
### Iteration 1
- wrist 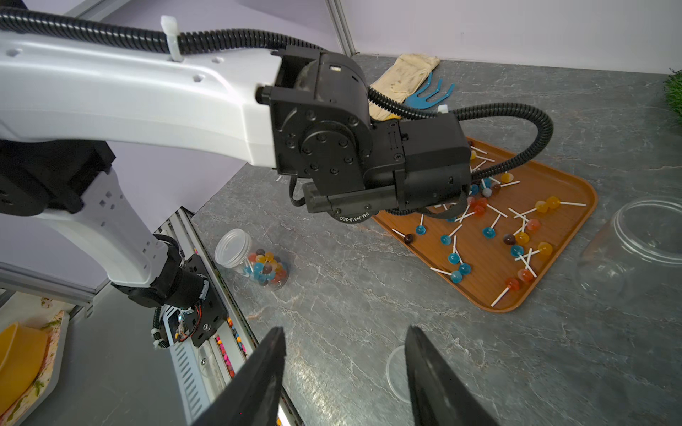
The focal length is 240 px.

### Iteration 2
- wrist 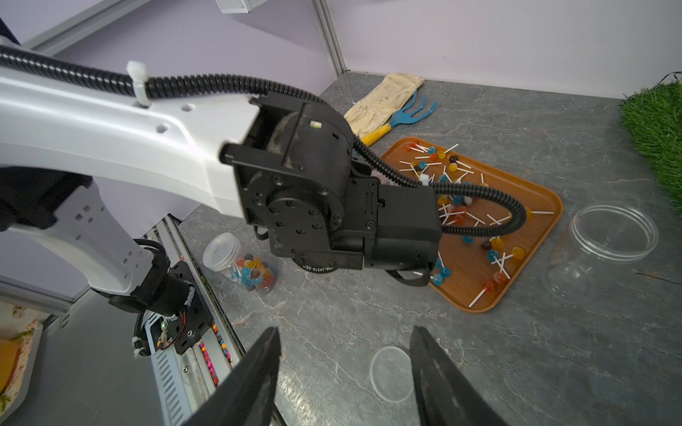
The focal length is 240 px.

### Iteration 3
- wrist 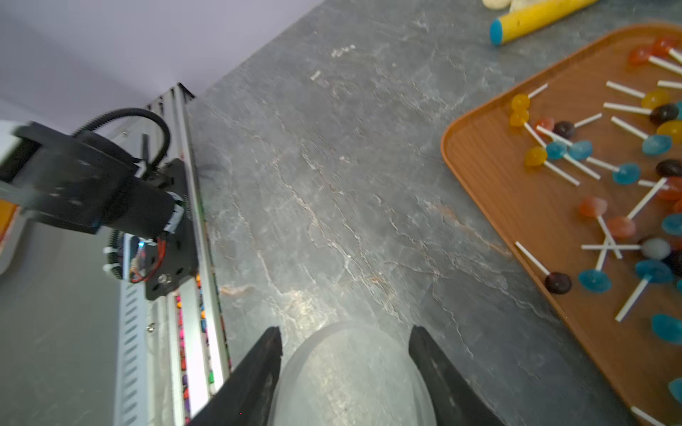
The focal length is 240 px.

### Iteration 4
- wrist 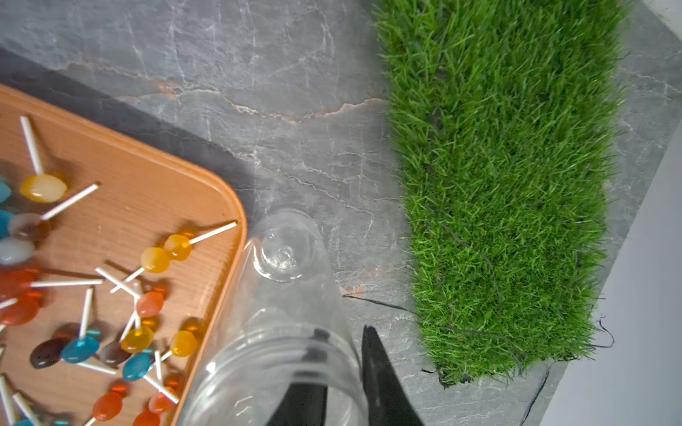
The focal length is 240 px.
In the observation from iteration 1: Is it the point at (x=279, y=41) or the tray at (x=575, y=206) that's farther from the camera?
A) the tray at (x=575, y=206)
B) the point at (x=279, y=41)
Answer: A) the tray at (x=575, y=206)
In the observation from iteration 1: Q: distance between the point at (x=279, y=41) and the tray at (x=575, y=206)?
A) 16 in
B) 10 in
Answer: A) 16 in
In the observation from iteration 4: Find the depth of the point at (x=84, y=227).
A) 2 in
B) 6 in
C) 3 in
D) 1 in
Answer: B) 6 in
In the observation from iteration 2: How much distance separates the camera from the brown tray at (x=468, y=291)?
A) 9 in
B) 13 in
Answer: B) 13 in
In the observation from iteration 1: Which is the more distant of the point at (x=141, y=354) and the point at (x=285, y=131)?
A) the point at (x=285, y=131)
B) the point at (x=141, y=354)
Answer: B) the point at (x=141, y=354)
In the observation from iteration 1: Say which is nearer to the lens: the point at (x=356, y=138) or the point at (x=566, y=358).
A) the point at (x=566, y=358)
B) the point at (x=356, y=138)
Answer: B) the point at (x=356, y=138)
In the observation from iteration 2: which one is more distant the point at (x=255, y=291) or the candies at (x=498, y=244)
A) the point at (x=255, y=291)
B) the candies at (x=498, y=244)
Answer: A) the point at (x=255, y=291)
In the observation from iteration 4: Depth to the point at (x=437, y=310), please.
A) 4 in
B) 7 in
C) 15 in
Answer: B) 7 in
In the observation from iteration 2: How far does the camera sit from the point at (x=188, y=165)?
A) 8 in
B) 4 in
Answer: B) 4 in
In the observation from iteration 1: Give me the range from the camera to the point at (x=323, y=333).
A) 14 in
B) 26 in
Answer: A) 14 in
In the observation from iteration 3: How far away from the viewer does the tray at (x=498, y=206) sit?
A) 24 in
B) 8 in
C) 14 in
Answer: B) 8 in
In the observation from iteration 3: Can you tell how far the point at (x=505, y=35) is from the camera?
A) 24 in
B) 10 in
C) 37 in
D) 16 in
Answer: B) 10 in
